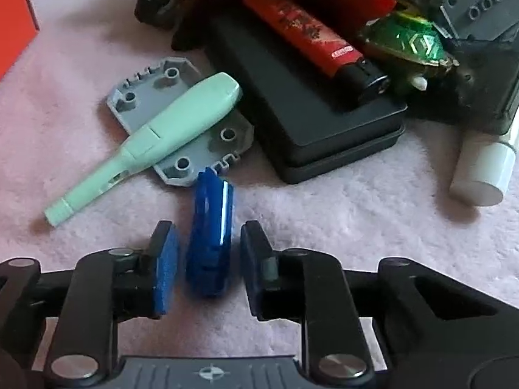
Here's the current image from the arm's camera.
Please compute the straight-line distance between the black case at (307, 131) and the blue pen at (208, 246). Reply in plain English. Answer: roughly 0.060 m
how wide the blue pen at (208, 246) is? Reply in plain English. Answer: 0.014 m, roughly.
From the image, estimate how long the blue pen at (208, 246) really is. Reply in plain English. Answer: I'd say 0.047 m.
